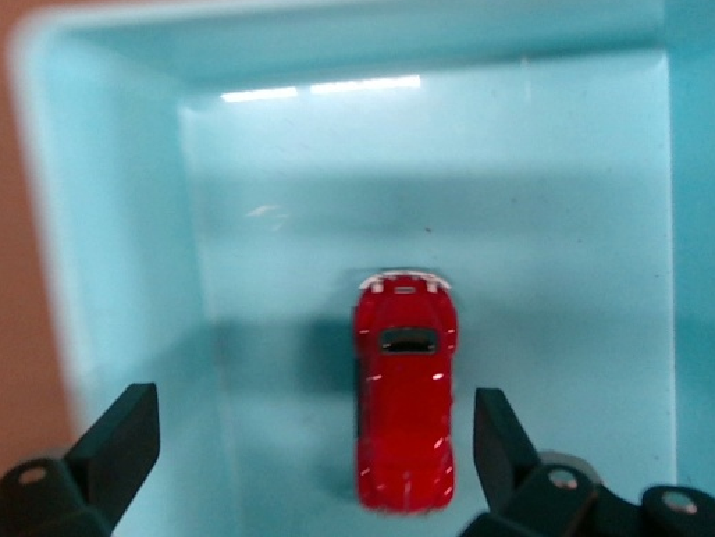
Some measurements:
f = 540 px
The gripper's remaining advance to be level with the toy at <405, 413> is 4 centimetres.
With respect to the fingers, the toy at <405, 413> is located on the right.
